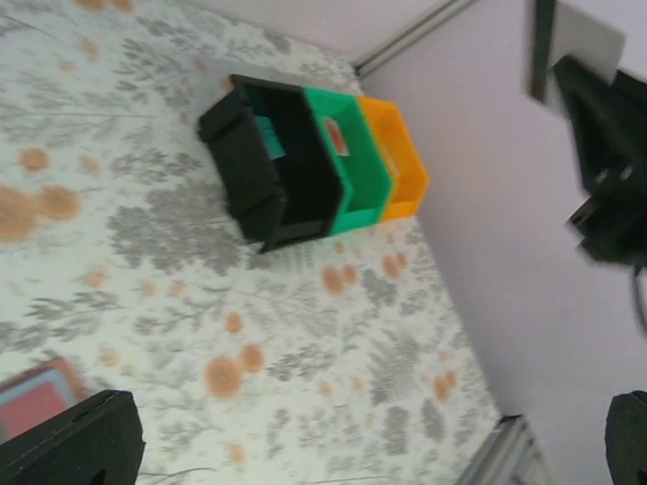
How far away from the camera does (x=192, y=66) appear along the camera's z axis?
59.7cm

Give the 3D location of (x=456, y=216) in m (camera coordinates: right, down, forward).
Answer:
(0.250, -0.049, 0.915)

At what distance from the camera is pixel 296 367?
54.0cm

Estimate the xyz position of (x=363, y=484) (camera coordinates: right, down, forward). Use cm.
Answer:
(4.5, 26.5, 54.7)

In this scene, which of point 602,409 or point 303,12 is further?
point 602,409

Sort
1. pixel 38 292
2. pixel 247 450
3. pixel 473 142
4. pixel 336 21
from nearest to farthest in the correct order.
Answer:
1. pixel 38 292
2. pixel 247 450
3. pixel 336 21
4. pixel 473 142

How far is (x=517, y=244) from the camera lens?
85.8cm

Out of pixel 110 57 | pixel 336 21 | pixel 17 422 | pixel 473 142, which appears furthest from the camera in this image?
pixel 473 142

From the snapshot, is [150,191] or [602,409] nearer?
[150,191]

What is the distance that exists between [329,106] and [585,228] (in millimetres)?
480

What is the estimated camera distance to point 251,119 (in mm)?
512

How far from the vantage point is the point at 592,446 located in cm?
83.0

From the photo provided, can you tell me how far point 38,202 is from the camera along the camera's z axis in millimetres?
406

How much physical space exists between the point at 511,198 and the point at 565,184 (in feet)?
0.305

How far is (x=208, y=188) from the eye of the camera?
54.2 centimetres

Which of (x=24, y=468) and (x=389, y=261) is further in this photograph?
(x=389, y=261)

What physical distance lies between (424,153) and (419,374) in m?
0.428

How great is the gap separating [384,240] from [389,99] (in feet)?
1.094

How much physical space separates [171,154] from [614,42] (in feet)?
1.380

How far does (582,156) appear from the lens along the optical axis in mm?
263

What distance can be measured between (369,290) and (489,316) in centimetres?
32.9

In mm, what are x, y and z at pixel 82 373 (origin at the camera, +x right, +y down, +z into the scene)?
(-176, 96, 382)

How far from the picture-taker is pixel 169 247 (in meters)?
0.479
